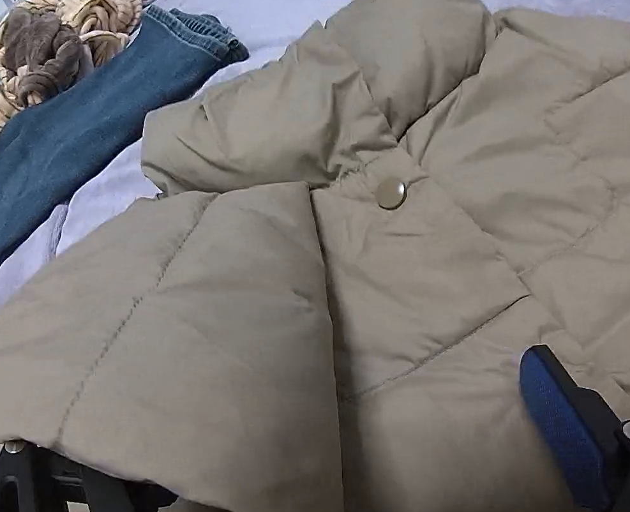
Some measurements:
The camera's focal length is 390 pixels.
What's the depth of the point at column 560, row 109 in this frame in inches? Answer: 6.1 inches
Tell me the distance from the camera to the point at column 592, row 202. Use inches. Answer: 5.2 inches
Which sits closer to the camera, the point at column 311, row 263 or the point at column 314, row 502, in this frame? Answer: the point at column 314, row 502
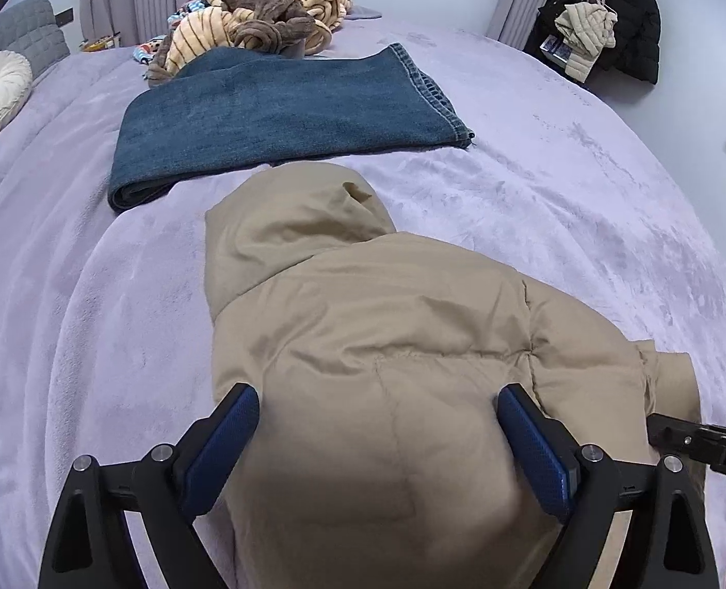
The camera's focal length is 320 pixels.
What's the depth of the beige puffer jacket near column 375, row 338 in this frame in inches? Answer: 3.8 inches
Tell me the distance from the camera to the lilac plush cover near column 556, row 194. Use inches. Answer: 12.8 inches
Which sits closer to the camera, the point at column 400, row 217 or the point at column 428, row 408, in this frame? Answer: the point at column 428, row 408
